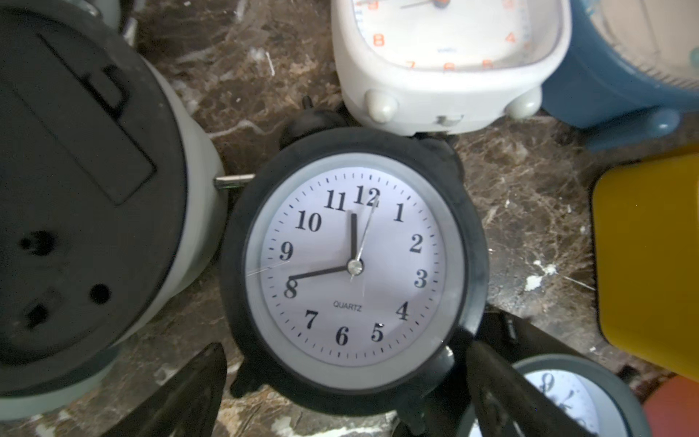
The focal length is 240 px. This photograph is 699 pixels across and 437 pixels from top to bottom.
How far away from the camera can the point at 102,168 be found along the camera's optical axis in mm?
78

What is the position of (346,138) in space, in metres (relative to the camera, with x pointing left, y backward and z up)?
(0.000, -0.093, 0.028)

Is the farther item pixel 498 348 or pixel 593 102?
pixel 593 102

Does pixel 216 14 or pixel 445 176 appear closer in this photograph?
pixel 445 176

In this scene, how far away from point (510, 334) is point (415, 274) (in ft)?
0.148

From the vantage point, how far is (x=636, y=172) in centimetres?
12.3

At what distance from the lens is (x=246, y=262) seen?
94mm

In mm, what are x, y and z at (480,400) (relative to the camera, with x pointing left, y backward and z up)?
(-48, -87, -61)

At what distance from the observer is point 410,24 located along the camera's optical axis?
0.333 feet

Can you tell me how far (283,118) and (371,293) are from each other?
0.096 metres

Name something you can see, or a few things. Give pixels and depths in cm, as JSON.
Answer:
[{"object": "small black round alarm clock", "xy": [351, 264], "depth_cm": 10.1}]

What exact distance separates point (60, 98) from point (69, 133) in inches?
0.42

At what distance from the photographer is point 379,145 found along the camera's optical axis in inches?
3.70

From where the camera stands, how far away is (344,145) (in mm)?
93

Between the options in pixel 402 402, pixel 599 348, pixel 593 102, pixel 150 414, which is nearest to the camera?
pixel 150 414

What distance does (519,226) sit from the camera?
137 millimetres

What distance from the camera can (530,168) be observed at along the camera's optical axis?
13.8cm

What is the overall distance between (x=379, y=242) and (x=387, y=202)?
1.6cm
